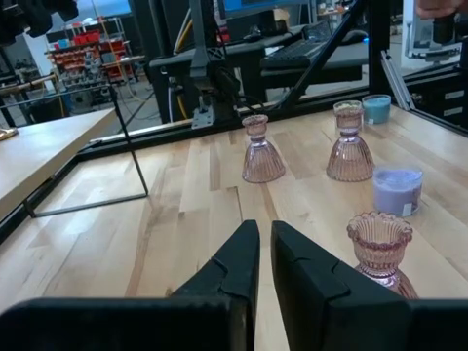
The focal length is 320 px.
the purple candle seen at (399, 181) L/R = right
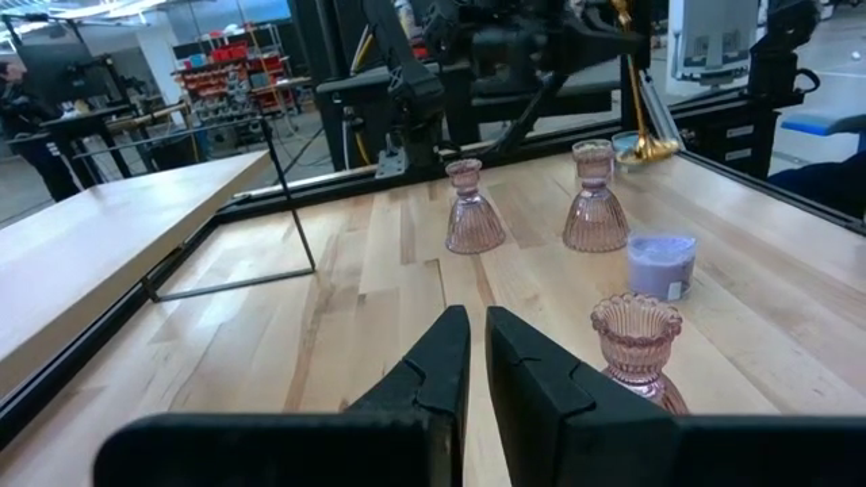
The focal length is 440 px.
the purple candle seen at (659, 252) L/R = right
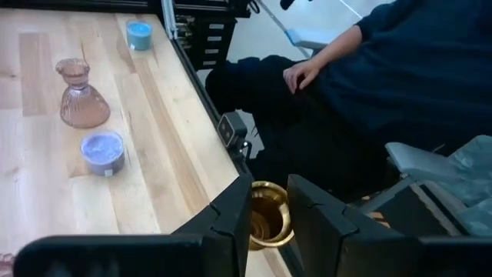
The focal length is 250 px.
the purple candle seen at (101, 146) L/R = left
